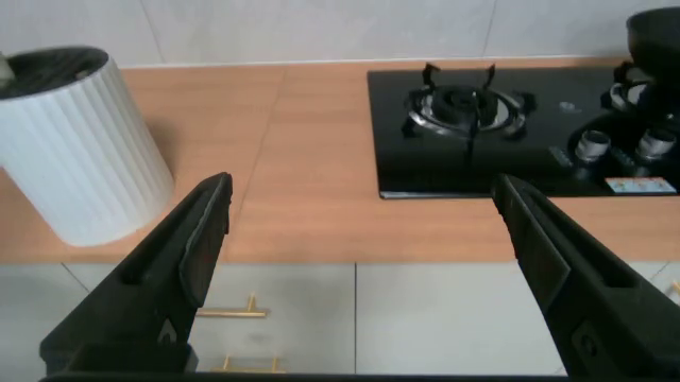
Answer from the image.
Q: the spot at (425, 104) vs the spot at (407, 314), which is further away
A: The spot at (425, 104).
Q: Tell me: the spot at (129, 231) or the spot at (106, 65), which is nearer the camera?
A: The spot at (106, 65).
Q: Between the spot at (513, 282) and the spot at (249, 45), which is at greater depth?
A: The spot at (249, 45).
Q: The spot at (344, 181) is how far from the camera?
A: Approximately 20.0 inches.
Q: what's the real distance the spot at (106, 65) to the spot at (513, 282)
A: Approximately 21.5 inches.
